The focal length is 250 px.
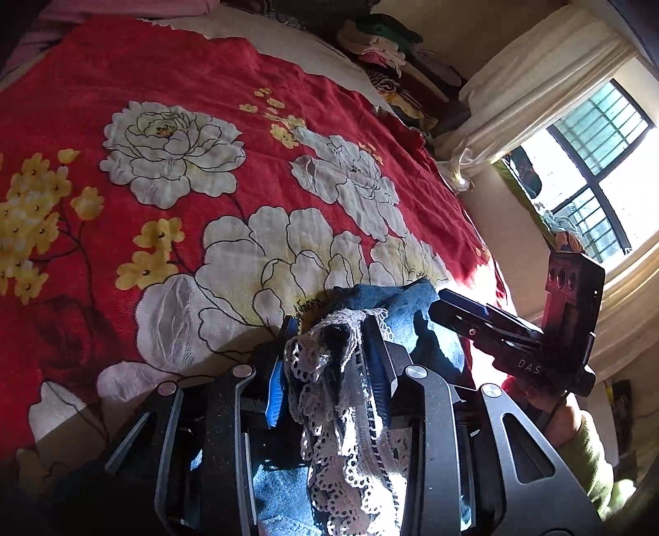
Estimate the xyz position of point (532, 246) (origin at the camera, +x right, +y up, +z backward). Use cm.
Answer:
(132.7, 10.9, -125.7)

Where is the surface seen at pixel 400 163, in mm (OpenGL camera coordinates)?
(121, 168, -393)

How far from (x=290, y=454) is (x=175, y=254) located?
0.109 metres

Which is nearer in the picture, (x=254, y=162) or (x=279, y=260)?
(x=279, y=260)

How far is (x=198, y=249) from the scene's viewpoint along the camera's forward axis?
0.395 feet

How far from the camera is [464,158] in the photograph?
4.355 ft

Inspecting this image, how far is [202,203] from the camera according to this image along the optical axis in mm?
133

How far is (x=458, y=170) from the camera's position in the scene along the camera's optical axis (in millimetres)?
1285

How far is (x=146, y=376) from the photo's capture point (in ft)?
0.256

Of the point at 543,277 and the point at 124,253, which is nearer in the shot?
the point at 124,253

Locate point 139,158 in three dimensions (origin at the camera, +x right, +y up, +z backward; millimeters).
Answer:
(-116, 64, -113)

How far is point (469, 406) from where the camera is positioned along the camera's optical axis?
2.59 inches

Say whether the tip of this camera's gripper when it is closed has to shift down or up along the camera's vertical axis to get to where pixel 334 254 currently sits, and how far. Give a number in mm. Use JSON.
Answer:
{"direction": "up", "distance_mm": 41}

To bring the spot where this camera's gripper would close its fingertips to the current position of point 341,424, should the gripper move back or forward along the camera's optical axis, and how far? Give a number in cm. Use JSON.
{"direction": "back", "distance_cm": 5.3}

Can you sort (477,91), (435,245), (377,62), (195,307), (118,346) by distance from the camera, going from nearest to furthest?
(118,346)
(195,307)
(435,245)
(377,62)
(477,91)

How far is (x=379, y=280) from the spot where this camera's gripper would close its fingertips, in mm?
86

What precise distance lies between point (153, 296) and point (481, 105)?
2002 mm

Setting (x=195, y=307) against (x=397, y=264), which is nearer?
(x=195, y=307)

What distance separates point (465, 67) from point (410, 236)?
7.125ft

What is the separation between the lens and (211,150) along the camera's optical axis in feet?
0.494

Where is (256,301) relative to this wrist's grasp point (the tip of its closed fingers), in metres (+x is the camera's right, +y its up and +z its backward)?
(-0.038, 0.015, 0.002)

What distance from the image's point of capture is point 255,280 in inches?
5.25

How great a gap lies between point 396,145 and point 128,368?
1.533 ft

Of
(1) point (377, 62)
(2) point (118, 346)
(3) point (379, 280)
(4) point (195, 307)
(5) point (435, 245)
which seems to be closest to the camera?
(2) point (118, 346)

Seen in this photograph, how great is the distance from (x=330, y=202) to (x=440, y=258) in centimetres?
18.3

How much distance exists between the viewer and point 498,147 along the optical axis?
49.36 inches

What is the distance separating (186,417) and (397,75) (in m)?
1.777
